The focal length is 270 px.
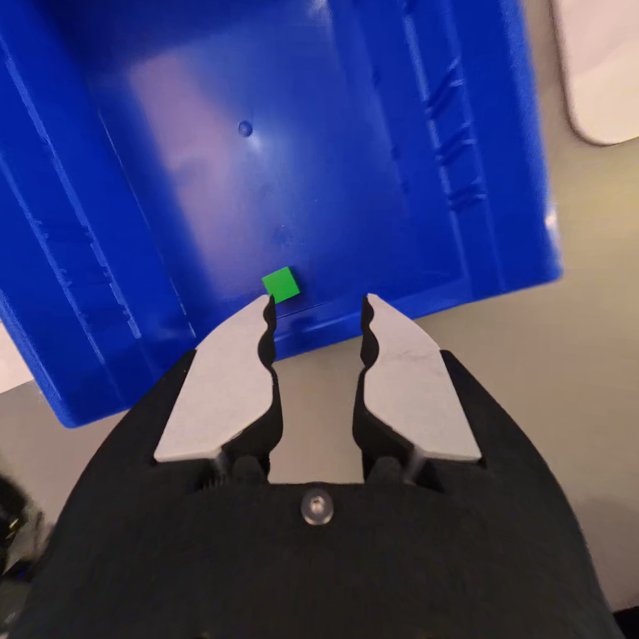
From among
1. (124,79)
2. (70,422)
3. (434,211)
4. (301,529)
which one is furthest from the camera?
(124,79)

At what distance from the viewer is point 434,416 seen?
0.069 meters

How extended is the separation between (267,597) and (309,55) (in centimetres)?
25.3

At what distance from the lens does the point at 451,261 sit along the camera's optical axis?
0.159 metres

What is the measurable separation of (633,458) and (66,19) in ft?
1.752

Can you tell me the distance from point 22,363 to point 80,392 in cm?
16.5

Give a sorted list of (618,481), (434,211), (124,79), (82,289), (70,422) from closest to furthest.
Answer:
1. (70,422)
2. (82,289)
3. (434,211)
4. (124,79)
5. (618,481)

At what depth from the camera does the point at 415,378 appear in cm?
8.0

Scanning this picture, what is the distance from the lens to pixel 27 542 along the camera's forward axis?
0.432 m

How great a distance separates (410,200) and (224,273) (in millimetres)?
143

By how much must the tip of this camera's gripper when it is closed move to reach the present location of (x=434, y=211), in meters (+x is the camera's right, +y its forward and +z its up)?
(0.068, 0.017, 0.054)

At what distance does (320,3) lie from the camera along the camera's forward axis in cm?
17.0

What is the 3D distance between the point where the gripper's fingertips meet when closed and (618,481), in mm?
312

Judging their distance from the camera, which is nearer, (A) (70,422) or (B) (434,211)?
(A) (70,422)

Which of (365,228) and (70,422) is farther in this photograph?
(365,228)

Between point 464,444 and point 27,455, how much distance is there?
355 mm

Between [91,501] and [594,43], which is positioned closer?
[91,501]

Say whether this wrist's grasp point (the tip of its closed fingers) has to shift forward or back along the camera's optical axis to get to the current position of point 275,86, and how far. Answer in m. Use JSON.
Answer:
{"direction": "forward", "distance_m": 0.036}

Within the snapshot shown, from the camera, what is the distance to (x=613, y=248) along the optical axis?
19.6cm

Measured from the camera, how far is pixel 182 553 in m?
0.043

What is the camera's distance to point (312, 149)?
18.6 cm

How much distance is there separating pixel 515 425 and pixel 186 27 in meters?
0.276

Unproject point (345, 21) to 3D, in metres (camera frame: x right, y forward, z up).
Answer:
(0.016, 0.171, 0.190)

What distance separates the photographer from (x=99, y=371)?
0.134 m

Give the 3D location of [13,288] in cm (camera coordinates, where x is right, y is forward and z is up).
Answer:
(-12.6, 11.0, 1.3)

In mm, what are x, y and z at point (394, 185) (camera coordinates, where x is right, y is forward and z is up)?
(53, 188, 94)

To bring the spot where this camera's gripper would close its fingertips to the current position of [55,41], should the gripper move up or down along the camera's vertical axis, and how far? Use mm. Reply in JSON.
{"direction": "up", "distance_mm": 164}
